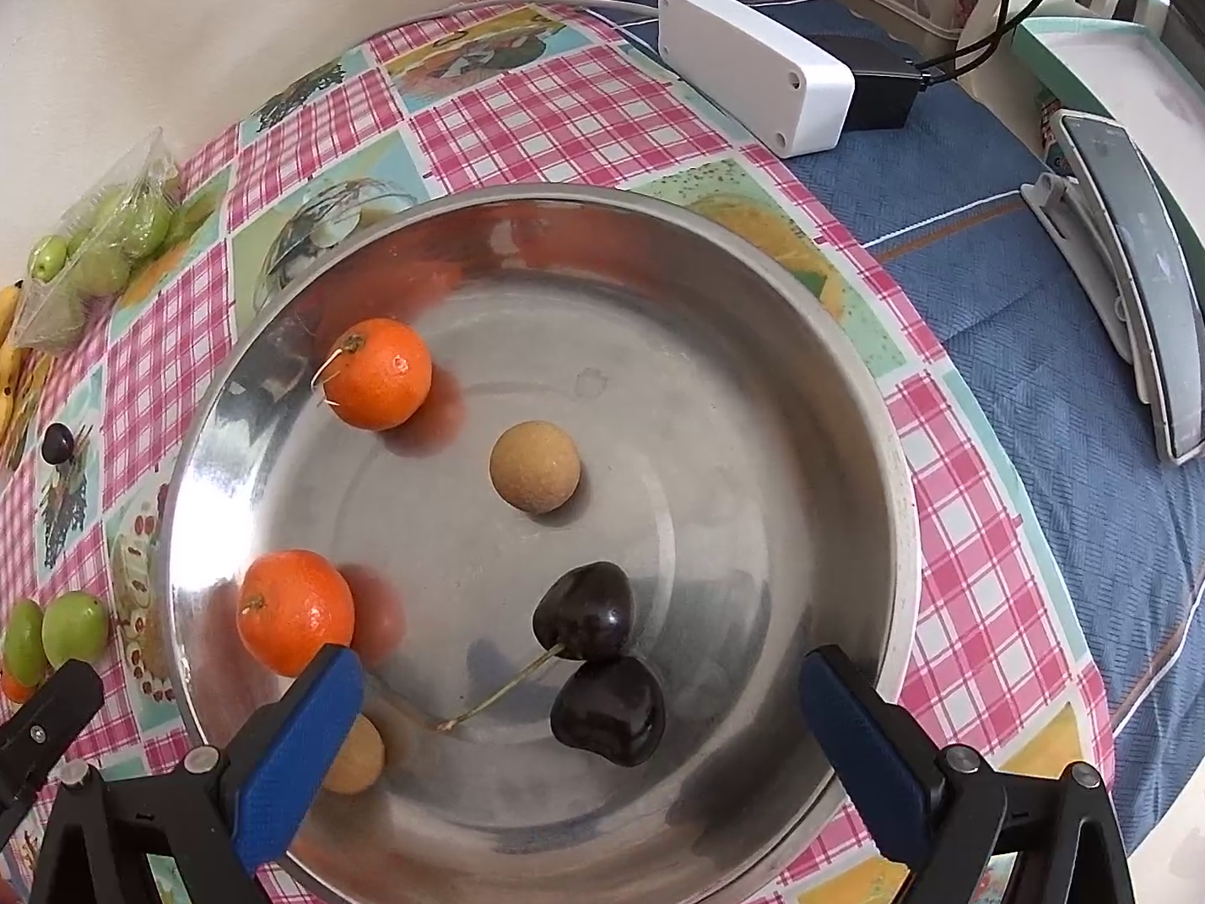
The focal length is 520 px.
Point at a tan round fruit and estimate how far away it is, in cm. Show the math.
Position in the image: (536, 465)
Opposite edges: (496, 440), (574, 492)
Size in the image = √((574 - 496)² + (492 - 440)²) = 94 px
Actual size ≈ 2.6 cm
Depth = focal length × actual size / size in the image = 520 × 2.6 / 94 = 14.4 cm
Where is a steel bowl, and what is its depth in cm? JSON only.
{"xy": [874, 461], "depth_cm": 11.3}
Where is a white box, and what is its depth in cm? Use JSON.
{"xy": [758, 81], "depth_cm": 15.8}
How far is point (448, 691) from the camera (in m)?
0.150
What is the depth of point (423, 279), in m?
0.170
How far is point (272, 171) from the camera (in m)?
0.235
